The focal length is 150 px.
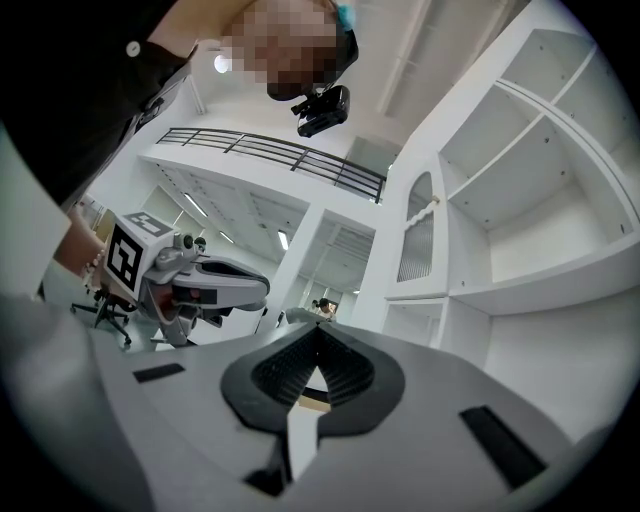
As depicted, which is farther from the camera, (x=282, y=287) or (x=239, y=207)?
(x=239, y=207)

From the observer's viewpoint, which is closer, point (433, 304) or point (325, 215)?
point (433, 304)

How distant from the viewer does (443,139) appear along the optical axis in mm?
853

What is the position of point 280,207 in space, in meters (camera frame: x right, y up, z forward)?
(-0.818, 0.848, 2.906)

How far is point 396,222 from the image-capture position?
1.394 meters

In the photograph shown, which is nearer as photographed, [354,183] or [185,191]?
[354,183]

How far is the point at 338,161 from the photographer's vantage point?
8.664 ft

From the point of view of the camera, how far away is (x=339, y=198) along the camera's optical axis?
2096mm

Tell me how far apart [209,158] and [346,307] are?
19.923 ft

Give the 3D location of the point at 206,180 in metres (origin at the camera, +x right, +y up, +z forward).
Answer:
(-2.622, 1.584, 2.782)

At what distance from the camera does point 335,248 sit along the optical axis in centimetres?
332.2

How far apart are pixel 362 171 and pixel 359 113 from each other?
2.288m

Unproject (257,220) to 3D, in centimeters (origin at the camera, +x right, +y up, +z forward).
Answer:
(-156.8, 72.1, 351.0)

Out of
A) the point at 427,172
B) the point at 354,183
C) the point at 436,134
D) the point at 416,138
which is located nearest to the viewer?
the point at 427,172

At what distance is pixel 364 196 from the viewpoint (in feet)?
8.298

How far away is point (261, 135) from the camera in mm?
2669

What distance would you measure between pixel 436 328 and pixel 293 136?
386.8cm

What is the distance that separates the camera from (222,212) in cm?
413.9

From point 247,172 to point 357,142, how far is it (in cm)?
278.0

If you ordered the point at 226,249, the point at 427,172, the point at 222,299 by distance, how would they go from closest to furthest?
the point at 222,299
the point at 427,172
the point at 226,249

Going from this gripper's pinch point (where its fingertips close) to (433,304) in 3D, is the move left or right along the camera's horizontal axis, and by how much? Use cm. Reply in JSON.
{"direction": "right", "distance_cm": 31.2}

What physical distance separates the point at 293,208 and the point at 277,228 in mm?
968

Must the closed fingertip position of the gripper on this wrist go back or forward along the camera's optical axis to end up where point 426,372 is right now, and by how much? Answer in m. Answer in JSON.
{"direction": "back", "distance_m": 0.069}

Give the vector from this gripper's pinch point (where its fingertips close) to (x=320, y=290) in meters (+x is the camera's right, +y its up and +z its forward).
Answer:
(-0.028, -1.560, 5.747)

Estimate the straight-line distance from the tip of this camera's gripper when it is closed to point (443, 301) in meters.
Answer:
0.376

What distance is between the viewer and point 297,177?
2156 millimetres

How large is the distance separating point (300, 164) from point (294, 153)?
302 millimetres
